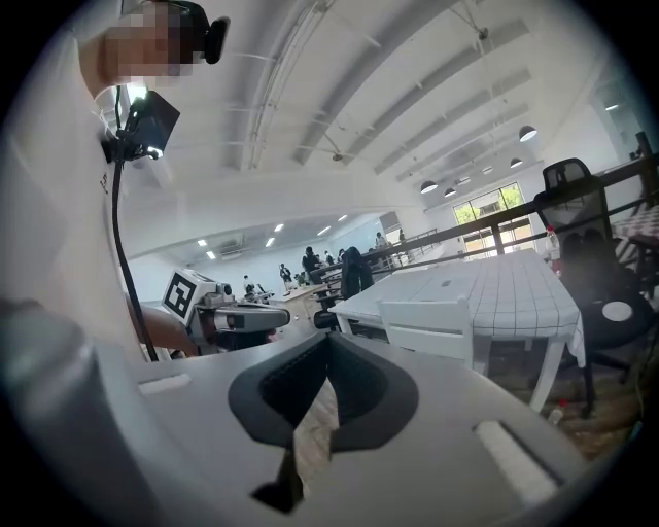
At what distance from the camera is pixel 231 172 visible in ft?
8.70

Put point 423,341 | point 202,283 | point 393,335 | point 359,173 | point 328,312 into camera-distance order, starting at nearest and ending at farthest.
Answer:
point 202,283 < point 423,341 < point 393,335 < point 328,312 < point 359,173

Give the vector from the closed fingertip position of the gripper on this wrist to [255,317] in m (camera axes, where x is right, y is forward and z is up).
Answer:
(-0.091, 0.082, -0.027)

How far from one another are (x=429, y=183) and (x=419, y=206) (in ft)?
5.33

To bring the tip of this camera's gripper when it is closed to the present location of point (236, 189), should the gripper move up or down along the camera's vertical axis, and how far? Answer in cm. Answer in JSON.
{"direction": "up", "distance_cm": 138.8}

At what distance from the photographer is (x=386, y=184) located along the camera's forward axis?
4.66 meters

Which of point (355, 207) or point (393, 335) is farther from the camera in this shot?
point (355, 207)

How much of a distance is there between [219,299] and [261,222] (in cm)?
285.5

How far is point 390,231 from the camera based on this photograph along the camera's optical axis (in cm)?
491.1

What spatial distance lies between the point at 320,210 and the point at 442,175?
15.868ft

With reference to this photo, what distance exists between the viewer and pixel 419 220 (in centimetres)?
480.6

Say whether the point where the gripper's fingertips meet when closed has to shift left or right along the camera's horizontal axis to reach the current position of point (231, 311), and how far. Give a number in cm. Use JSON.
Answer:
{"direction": "left", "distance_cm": 12.3}

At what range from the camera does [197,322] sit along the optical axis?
158mm

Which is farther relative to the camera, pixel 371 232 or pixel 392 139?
pixel 371 232

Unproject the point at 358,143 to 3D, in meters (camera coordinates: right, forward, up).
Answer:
(0.736, 3.344, 2.858)

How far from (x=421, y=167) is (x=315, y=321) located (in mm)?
5507

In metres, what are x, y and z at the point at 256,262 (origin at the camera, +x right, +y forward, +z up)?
(-2.353, 4.785, -0.166)

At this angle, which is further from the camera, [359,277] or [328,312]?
[328,312]

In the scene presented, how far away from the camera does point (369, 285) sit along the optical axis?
5.741 ft

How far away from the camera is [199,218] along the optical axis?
221.9cm

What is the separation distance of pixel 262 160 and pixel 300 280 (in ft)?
8.79

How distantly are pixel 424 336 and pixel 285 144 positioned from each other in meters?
3.63

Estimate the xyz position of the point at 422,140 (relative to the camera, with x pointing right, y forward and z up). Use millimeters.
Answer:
(2503, 3213, 3154)

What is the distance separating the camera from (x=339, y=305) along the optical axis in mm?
1111

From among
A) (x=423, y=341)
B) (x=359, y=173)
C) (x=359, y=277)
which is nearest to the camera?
(x=423, y=341)

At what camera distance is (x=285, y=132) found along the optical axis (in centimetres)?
246.0

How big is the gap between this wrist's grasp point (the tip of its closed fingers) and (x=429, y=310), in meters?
0.52
